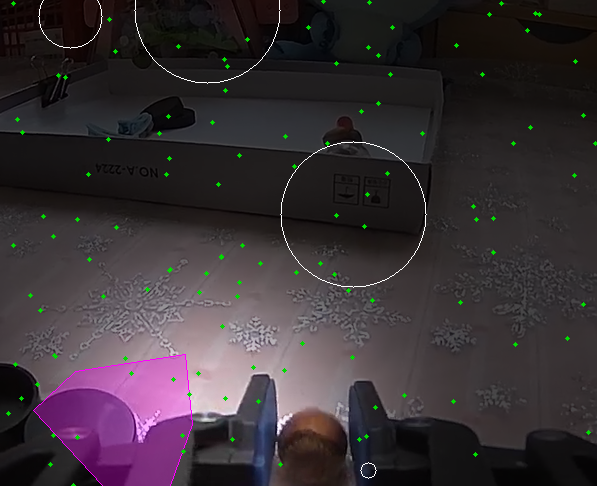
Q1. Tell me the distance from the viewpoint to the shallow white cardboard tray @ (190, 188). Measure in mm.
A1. 302

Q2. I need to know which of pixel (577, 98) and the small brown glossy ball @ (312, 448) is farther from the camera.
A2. pixel (577, 98)

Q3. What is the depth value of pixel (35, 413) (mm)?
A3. 160

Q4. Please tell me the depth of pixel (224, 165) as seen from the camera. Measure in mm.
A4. 292

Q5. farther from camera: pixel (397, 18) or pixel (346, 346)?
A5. pixel (397, 18)

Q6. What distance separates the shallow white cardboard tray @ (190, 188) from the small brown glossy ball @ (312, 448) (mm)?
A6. 183

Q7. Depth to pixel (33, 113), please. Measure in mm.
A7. 429

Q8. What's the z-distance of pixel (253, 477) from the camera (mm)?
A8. 92

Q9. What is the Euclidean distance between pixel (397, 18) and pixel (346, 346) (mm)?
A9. 354

